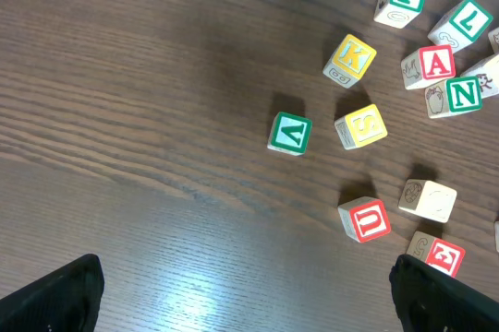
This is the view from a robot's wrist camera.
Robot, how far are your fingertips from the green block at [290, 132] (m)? 0.178 m.
